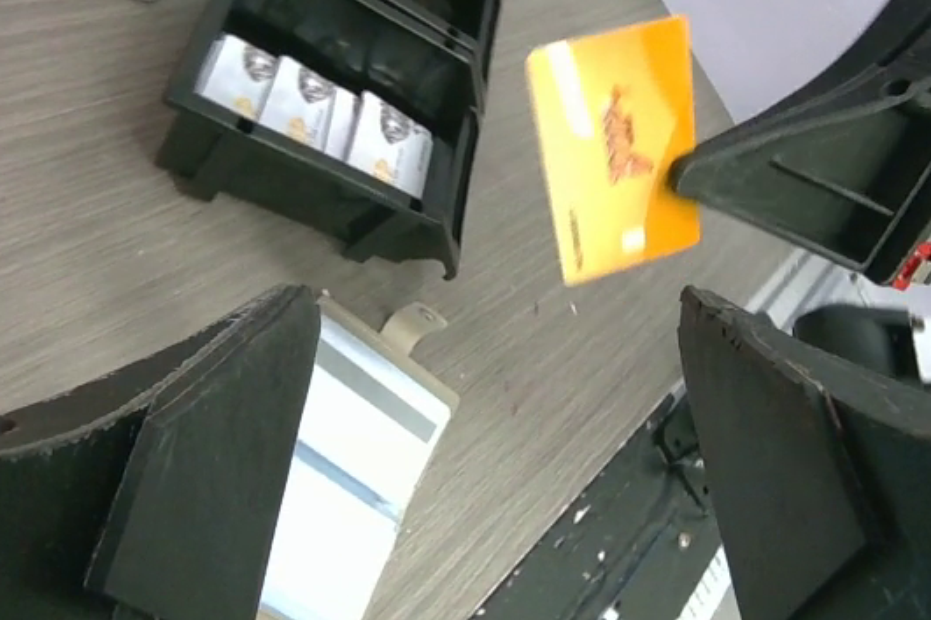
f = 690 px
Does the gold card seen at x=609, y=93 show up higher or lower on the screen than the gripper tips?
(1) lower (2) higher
(2)
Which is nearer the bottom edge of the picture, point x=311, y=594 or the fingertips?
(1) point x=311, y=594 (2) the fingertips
(1)
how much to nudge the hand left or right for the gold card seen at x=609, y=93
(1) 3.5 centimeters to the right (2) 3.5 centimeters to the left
(1)
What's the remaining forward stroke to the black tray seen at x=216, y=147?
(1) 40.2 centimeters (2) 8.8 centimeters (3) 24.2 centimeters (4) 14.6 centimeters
(4)
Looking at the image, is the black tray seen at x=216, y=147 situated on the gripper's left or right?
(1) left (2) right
(1)
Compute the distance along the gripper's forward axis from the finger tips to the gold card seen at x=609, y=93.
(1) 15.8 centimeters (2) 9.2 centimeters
(2)
